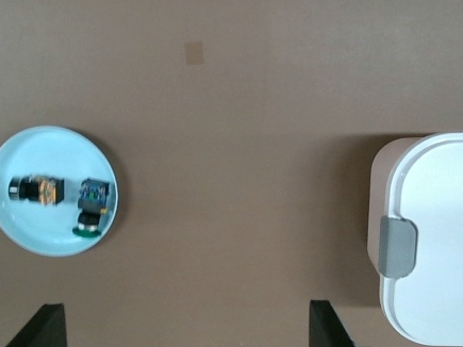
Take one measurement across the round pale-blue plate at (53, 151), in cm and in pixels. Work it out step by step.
Physical size ≈ 18.6 cm
Edge pixels: (52, 127), (52, 255)
Size in pixels = 255 − 127 = 128 px
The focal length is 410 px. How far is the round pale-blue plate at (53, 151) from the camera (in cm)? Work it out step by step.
Depth = focal length × physical size ÷ size in pixels = 410 × 18.6 ÷ 128 = 59.6 cm
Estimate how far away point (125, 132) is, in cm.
57.3
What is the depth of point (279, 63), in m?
0.549
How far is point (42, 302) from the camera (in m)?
0.622
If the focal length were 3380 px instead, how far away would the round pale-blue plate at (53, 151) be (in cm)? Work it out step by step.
Depth = focal length × physical size ÷ size in pixels = 3380 × 18.6 ÷ 128 = 491.2 cm
